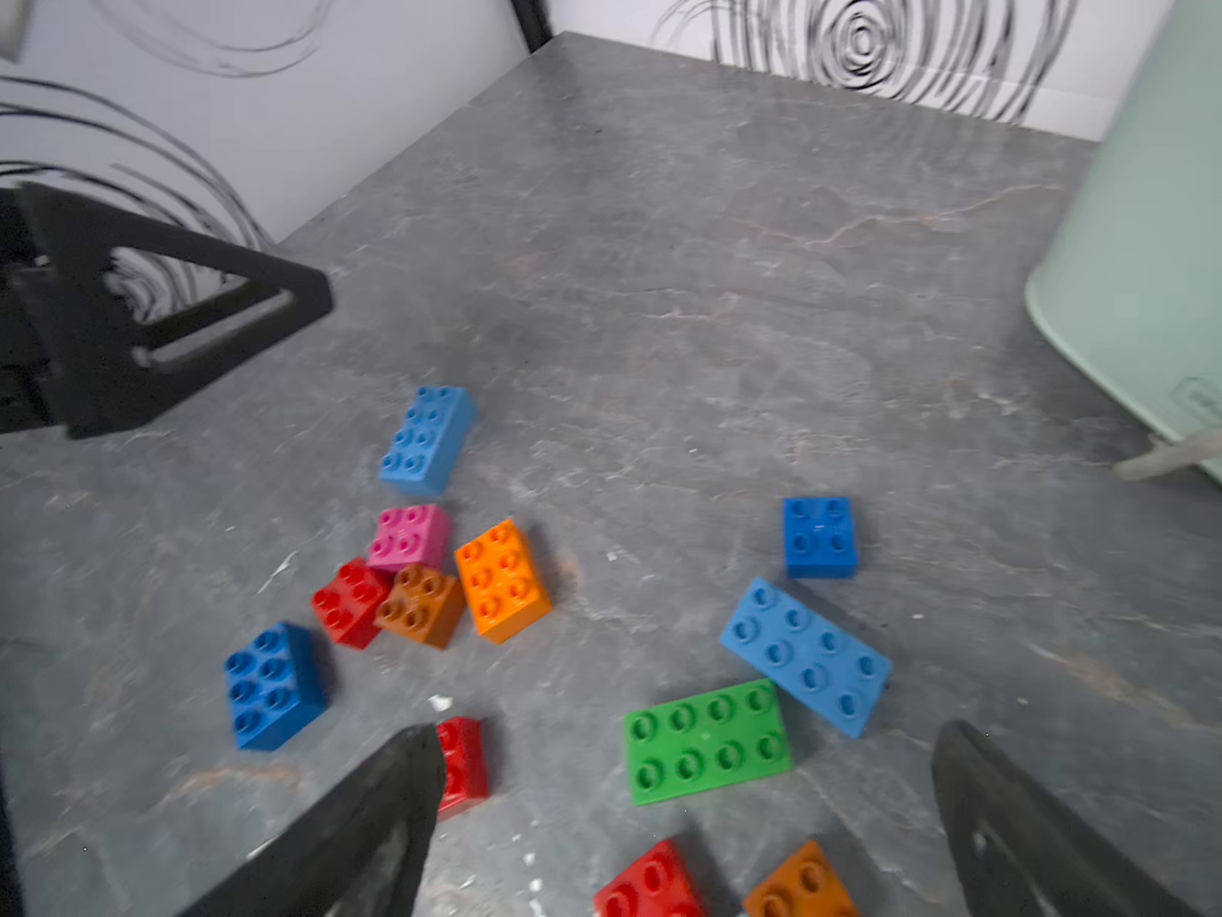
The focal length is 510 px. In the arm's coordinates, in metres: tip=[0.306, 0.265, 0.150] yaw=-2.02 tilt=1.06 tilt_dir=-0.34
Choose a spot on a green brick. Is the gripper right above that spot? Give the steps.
Green brick: at (706, 740)
Where the gripper would land: (747, 786)
Offset right in the picture: about -0.015 m
Offset up in the picture: about 0.015 m
Picture right, in the arm's axes = (cos(yaw), sin(yaw)) = (cos(-2.02), sin(-2.02)) = (-0.434, -0.901)
Picture up, in the arm's axes = (-sin(yaw), cos(yaw)) = (0.901, -0.434)
Move = offset right * picture right + offset up * picture up = -0.015 * (-0.434, -0.901) + 0.015 * (0.901, -0.434) = (0.020, 0.007) m
New position = tip + move = (0.306, 0.265) + (0.020, 0.007) = (0.326, 0.272) m
Length of the move = sqrt(0.020^2 + 0.007^2) = 0.021 m
Lined up (within 0.02 m)? 0.021 >= 0.02, so no
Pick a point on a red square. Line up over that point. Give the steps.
Red square: at (467, 781)
Where the gripper would land: (747, 786)
Offset right in the picture: about -0.119 m
Offset up in the picture: about 0.001 m
Picture right, in the arm's axes = (cos(yaw), sin(yaw)) = (cos(-2.02), sin(-2.02)) = (-0.434, -0.901)
Picture up, in the arm's axes = (-sin(yaw), cos(yaw)) = (0.901, -0.434)
Move = offset right * picture right + offset up * picture up = -0.119 * (-0.434, -0.901) + 0.001 * (0.901, -0.434) = (0.053, 0.107) m
New position = tip + move = (0.306, 0.265) + (0.053, 0.107) = (0.359, 0.372) m
Length of the move = sqrt(0.053^2 + 0.107^2) = 0.119 m
Lined up before moving (within 0.02 m)? 0.119 >= 0.02, so no
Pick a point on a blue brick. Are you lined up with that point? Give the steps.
Blue brick: at (783, 638)
Where the gripper would land: (747, 786)
Offset right in the picture: about 0.018 m
Offset up in the picture: about 0.050 m
Picture right, in the arm's axes = (cos(yaw), sin(yaw)) = (cos(-2.02), sin(-2.02)) = (-0.434, -0.901)
Picture up, in the arm's axes = (-sin(yaw), cos(yaw)) = (0.901, -0.434)
Move = offset right * picture right + offset up * picture up = 0.018 * (-0.434, -0.901) + 0.050 * (0.901, -0.434) = (0.037, -0.038) m
New position = tip + move = (0.306, 0.265) + (0.037, -0.038) = (0.343, 0.227) m
Length of the move = sqrt(0.037^2 + (-0.038)^2) = 0.053 m
Lined up (within 0.02 m)? 0.053 >= 0.02, so no
